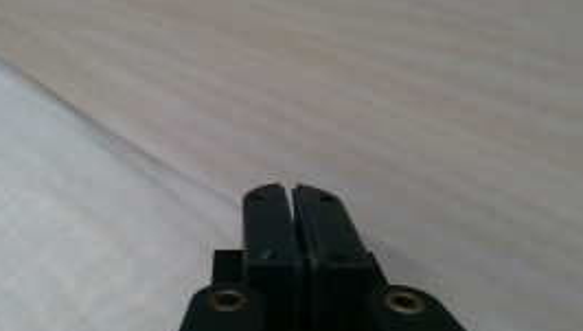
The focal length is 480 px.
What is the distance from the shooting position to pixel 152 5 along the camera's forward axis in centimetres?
18.5

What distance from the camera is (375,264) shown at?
8.5 centimetres

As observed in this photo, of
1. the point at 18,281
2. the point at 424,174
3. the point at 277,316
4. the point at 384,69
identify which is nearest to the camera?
the point at 277,316

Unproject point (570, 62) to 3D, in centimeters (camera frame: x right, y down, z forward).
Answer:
(9.2, -3.4, 17.0)

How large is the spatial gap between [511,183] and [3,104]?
164 mm

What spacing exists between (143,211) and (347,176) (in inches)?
2.36

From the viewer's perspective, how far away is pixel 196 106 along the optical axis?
156mm

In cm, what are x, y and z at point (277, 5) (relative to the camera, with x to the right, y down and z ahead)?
(-0.6, -6.1, 18.5)

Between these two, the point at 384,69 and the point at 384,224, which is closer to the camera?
the point at 384,224

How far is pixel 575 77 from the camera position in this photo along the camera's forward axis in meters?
0.166

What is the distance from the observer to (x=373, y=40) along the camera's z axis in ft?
0.574

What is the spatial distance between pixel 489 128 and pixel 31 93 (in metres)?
0.151

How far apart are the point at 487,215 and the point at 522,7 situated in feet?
0.304

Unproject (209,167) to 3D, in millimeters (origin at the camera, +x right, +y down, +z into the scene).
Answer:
(-25, 1, 142)

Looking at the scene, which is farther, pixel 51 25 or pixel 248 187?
pixel 51 25

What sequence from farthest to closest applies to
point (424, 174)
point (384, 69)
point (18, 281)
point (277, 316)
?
point (384, 69)
point (424, 174)
point (18, 281)
point (277, 316)

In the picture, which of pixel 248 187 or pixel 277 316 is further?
pixel 248 187

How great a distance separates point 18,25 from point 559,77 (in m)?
0.195

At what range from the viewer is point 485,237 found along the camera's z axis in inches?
5.19

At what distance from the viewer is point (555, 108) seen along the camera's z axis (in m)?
0.158

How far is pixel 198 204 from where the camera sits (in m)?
0.135

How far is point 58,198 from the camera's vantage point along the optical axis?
0.440 feet

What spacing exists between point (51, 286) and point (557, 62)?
17.3 centimetres
